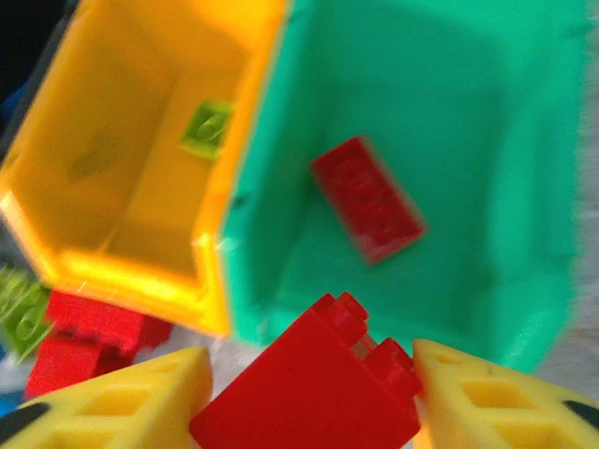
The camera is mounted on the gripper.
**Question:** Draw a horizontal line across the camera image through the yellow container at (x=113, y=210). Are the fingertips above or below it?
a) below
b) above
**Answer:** a

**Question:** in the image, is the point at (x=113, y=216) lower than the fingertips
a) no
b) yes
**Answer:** a

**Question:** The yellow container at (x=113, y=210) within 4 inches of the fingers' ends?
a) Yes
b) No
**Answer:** b

